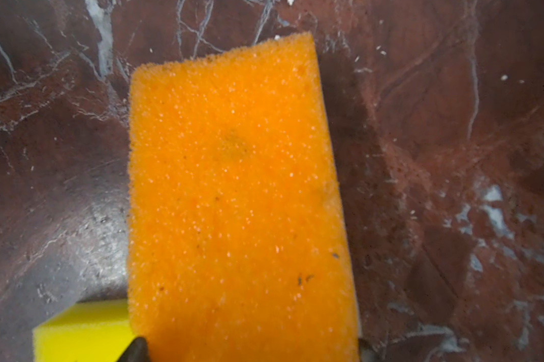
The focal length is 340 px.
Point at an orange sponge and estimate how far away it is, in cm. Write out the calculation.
Location: (233, 193)
Edges: (128, 259), (347, 245)
Size in the image = √((347 − 128)² + (259 − 245)²) = 219 px
Real size ≈ 6.4 cm
Depth = focal length × real size ÷ size in the image = 340 × 6.4 ÷ 219 = 9.9 cm
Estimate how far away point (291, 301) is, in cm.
9.3
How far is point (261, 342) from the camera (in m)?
0.091
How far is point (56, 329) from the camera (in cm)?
12.0
